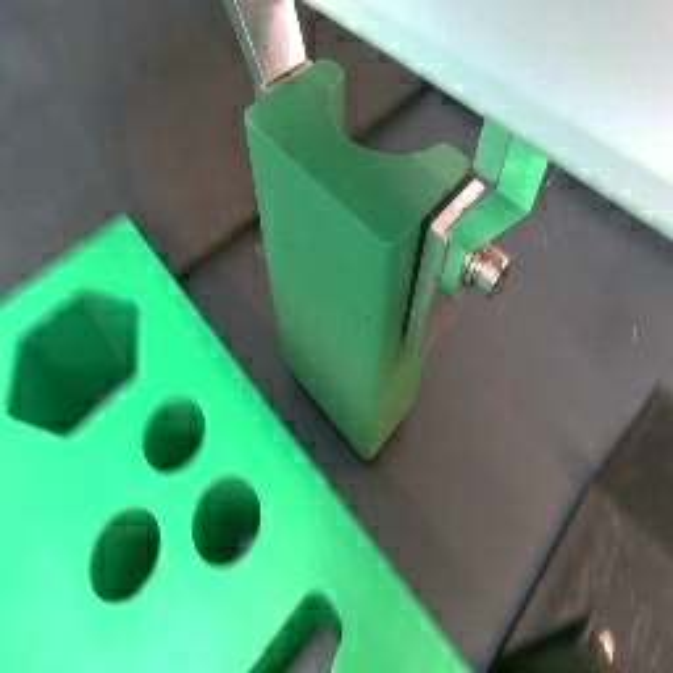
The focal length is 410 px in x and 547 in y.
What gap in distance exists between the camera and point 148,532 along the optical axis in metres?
0.143

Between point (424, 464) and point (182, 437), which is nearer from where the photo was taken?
point (182, 437)

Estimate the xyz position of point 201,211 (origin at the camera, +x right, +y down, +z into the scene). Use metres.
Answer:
(-0.074, -0.056, 0.239)

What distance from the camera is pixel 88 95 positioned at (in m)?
0.209

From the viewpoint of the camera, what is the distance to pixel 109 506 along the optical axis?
13.3 centimetres

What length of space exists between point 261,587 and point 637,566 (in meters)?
0.146

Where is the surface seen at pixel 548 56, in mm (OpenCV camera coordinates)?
(33, -32, 61)

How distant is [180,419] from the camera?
15.8 centimetres

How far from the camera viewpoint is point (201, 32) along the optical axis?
23.4cm

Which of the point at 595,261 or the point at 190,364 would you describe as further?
the point at 595,261

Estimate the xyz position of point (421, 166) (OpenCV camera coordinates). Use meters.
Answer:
(0.027, -0.037, 0.118)

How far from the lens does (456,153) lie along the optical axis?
0.395 ft

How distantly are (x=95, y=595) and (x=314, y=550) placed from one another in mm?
65

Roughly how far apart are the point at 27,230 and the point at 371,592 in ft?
0.668

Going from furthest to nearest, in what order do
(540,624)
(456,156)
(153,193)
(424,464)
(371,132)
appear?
(371,132) > (153,193) > (424,464) > (540,624) > (456,156)

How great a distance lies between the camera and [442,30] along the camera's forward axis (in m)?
0.070

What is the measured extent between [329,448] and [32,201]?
172mm

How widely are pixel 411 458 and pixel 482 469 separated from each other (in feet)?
0.105

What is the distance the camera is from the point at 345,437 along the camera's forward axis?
0.629 feet

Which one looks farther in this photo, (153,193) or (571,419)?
(153,193)

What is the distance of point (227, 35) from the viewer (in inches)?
9.49

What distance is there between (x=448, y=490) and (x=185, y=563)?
113mm

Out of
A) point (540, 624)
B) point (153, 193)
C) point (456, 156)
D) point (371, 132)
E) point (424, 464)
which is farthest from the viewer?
point (371, 132)
